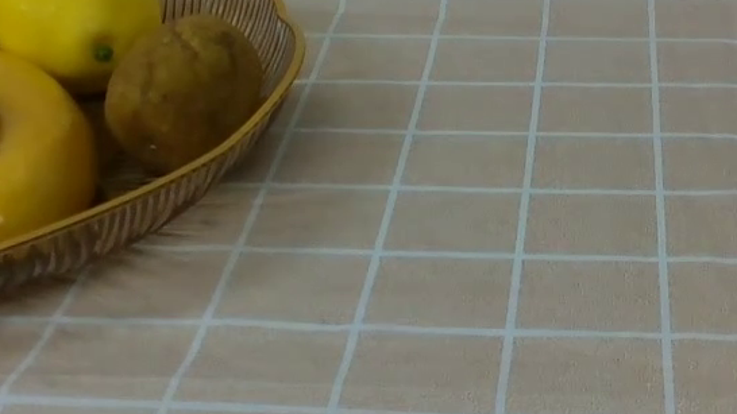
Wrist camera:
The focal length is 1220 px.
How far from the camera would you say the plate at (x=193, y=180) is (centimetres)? I'd estimate 41.3 cm.
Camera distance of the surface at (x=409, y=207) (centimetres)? Roughly 42.6 cm.
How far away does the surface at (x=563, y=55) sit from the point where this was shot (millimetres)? The camera is 513 mm from the surface at (x=563, y=55).
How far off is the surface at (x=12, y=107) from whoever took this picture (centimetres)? 42.7 cm from the camera.
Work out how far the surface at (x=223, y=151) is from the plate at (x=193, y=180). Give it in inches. Approximately 0.5 in.
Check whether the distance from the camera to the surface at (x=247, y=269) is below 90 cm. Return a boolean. True
